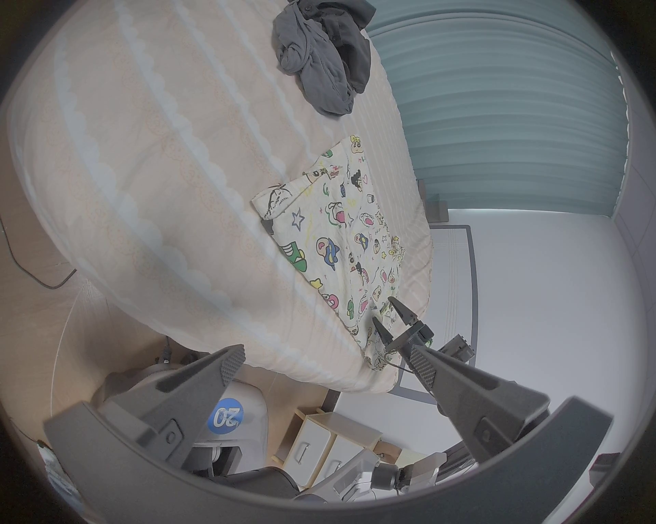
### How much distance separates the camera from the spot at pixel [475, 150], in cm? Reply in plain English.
The estimated depth of the spot at pixel [475, 150] from the camera is 105.6 cm.

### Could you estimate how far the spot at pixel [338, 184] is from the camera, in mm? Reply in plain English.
The spot at pixel [338, 184] lies at roughly 243 mm from the camera.

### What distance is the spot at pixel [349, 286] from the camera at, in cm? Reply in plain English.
The distance from the camera to the spot at pixel [349, 286] is 30.9 cm.

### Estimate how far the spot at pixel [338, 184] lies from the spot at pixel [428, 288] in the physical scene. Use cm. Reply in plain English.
The segment joining the spot at pixel [428, 288] and the spot at pixel [338, 184] has a length of 93.1 cm.

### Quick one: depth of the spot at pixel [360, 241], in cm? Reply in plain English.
From where the picture was taken, the spot at pixel [360, 241] is about 37.9 cm away.

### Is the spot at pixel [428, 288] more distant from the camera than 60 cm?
Yes

